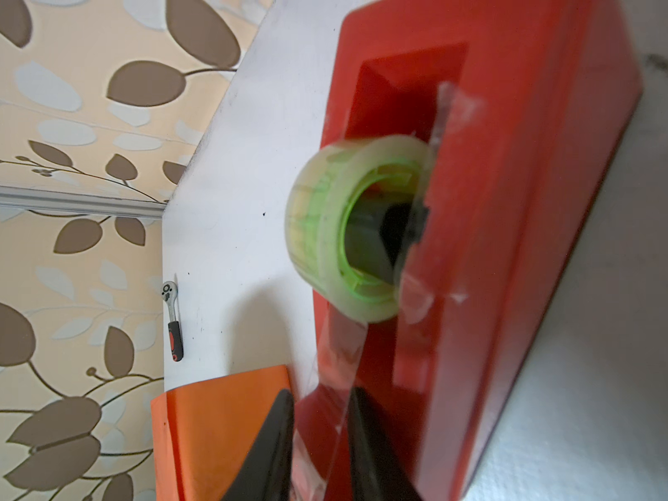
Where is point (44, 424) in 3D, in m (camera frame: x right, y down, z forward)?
(-0.592, 0.331, 0.551)

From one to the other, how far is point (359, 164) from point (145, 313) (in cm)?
81.8

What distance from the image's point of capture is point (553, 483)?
0.321ft

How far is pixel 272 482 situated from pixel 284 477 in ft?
0.06

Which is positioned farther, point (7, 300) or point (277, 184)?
point (7, 300)

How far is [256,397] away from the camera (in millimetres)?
195

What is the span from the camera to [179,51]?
32.5cm

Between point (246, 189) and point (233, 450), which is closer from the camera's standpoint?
point (233, 450)

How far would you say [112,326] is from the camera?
0.65m

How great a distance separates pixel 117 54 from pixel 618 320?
475 millimetres

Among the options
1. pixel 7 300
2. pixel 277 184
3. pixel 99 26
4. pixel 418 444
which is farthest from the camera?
pixel 7 300

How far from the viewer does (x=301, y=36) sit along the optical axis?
0.718 ft

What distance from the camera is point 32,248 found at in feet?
1.91

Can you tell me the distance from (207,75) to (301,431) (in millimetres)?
416

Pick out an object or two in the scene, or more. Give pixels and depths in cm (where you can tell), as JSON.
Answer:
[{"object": "clear tape strip", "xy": [337, 360]}, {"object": "roll", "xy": [327, 234], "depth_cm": 6.3}]

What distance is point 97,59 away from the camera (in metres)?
0.32

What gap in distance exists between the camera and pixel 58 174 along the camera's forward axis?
0.53 m

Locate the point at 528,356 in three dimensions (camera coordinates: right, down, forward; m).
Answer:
(0.069, 0.035, 0.103)
